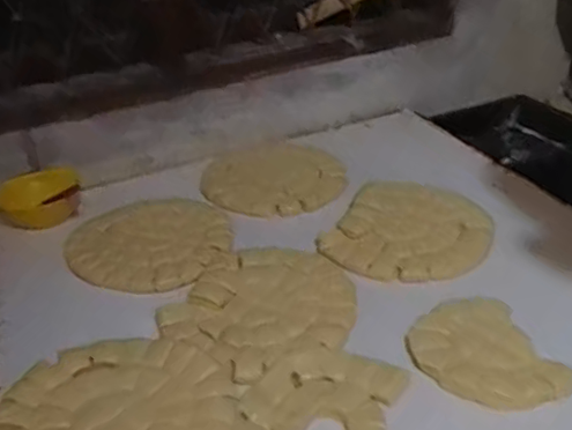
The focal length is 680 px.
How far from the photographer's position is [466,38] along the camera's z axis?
5.376 ft

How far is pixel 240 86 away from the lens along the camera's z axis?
1.584m

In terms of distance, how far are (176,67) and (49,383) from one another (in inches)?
33.51

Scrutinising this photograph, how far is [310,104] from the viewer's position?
5.326 ft

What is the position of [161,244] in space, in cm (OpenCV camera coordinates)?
(-21.4, 5.1, 115.6)

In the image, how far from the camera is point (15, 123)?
130.1 cm

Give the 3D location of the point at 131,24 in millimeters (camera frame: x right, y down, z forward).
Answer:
(-326, -400, 1420)

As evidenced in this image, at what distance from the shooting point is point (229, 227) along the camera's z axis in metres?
1.204

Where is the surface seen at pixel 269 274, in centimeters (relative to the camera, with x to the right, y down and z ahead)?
(-2.6, 9.4, 106.5)

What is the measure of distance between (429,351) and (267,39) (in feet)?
2.926

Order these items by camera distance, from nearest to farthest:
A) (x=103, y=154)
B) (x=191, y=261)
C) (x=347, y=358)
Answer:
(x=347, y=358), (x=191, y=261), (x=103, y=154)

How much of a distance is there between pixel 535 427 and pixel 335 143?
3.275 ft

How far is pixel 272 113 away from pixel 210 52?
0.203m

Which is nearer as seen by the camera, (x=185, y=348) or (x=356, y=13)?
(x=185, y=348)

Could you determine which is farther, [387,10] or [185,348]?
[387,10]

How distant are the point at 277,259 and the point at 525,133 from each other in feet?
2.764

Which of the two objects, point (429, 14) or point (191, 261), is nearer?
point (191, 261)

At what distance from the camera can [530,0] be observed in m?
1.657

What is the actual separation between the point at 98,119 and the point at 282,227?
50.7 cm

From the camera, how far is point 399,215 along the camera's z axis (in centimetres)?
117.9

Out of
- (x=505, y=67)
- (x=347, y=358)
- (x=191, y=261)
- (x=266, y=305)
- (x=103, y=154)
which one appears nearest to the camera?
(x=347, y=358)

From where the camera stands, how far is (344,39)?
1584 millimetres

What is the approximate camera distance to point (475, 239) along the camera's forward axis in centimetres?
111.6
